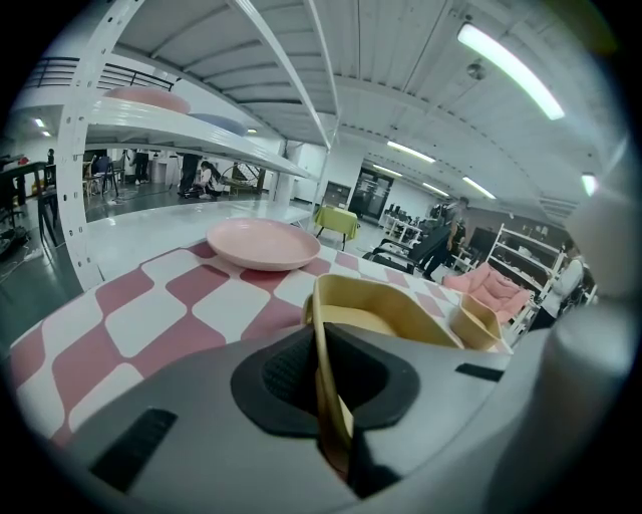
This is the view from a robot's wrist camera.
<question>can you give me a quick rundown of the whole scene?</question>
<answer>a gripper is working over a table with a pink and white checkered cloth, where there's a pink plate and some yellow containers. a white metal shelf stands beside it, and behind is a big bright room with people, a table with a green cloth and a pink armchair.</answer>
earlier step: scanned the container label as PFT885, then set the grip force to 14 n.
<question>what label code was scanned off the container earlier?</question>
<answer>it was PFT885</answer>
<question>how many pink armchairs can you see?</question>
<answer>there is one pink armchair.</answer>
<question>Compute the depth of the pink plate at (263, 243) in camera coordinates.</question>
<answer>approx. 35.4 cm</answer>
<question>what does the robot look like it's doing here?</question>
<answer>it seems to be gripping a container by its edge to pick it up or move it on the table.</answer>
